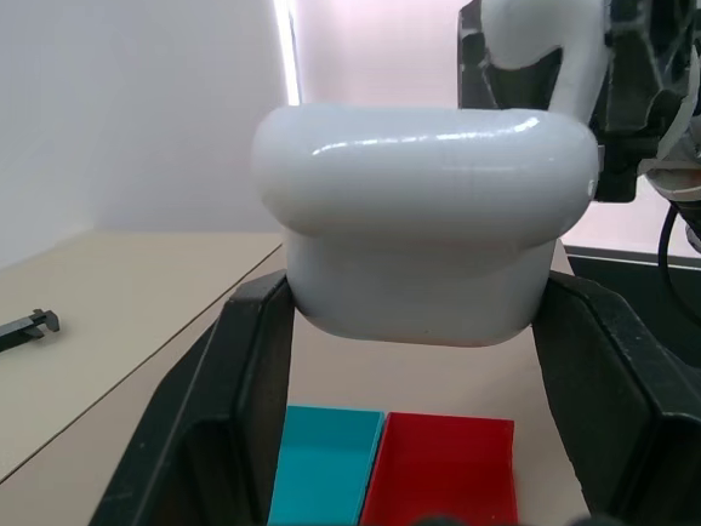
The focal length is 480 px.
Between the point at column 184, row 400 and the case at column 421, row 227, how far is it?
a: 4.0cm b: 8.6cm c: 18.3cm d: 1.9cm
a

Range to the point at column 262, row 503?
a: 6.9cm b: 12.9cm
a

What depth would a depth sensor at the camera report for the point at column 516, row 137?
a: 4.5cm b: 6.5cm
b

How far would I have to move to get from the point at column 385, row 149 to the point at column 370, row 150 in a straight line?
0.2cm

